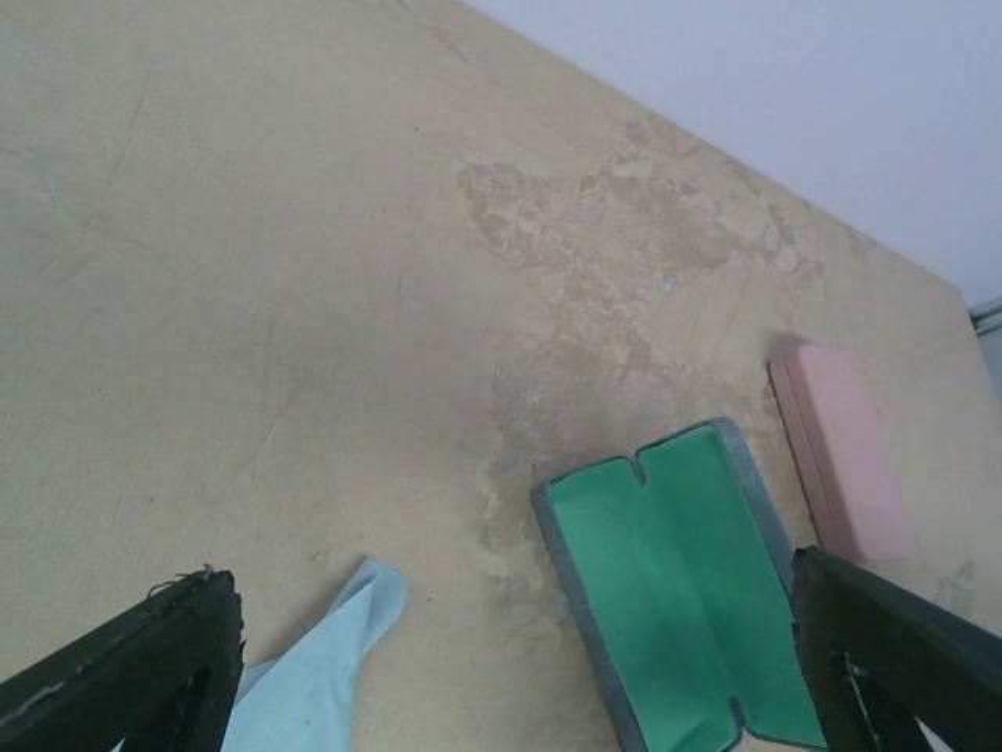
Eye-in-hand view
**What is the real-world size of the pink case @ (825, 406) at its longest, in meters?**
Probably 0.159 metres.

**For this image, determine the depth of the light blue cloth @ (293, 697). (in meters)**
The light blue cloth @ (293, 697) sits about 0.239 metres away.

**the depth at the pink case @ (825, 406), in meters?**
Somewhere near 0.447 metres.

